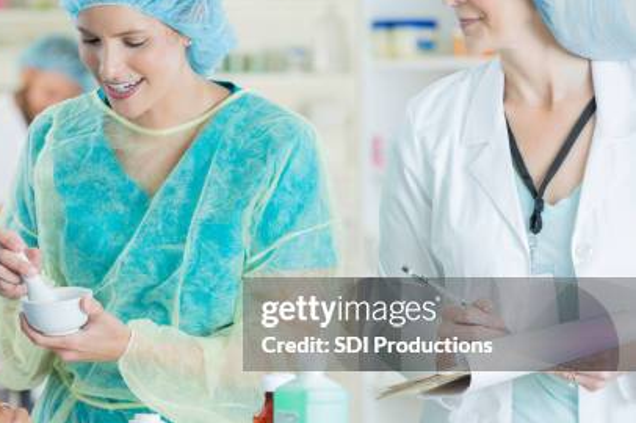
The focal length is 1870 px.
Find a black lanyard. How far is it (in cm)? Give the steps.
Location: (552, 166)
Edge pixels: (530, 231), (594, 97)
Size in pixels = sqrt((594 - 530)**2 + (231 - 97)**2) = 148 px
Physical size ~ 23.0 cm
Depth = focal length * physical size / size in pixels = 1870 * 23.0 / 148 = 290.6 cm
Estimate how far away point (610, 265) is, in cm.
284.6
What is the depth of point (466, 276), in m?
2.93
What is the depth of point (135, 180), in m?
2.99
